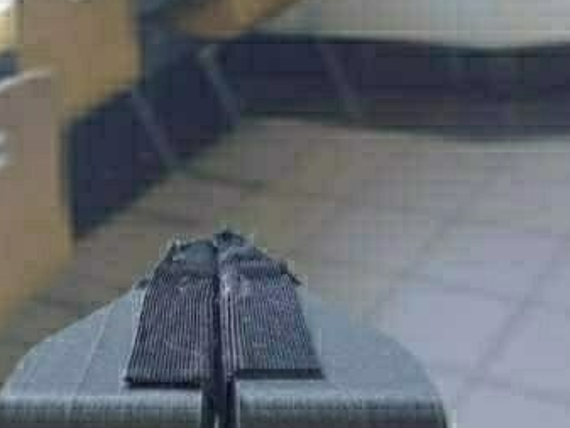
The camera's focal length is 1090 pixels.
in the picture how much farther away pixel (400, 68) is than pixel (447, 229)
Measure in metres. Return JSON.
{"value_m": 0.73}
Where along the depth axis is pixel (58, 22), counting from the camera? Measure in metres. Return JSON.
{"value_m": 2.14}
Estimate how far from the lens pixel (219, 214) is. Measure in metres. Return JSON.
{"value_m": 2.70}
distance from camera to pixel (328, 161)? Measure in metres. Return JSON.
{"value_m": 2.86}
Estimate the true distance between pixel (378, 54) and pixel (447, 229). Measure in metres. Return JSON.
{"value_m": 0.89}
